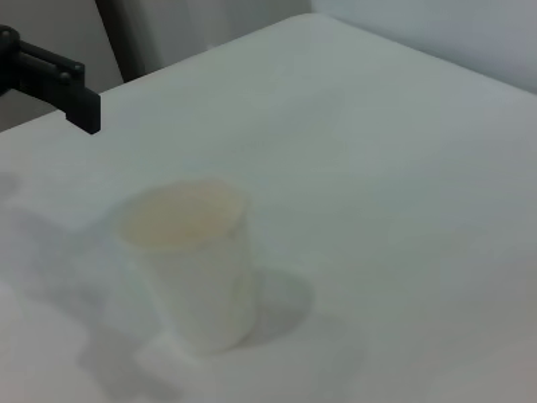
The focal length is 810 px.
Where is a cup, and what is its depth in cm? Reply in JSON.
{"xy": [189, 262], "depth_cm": 42.5}
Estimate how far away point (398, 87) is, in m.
0.720
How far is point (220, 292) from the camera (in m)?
0.443
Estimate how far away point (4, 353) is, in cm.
51.0
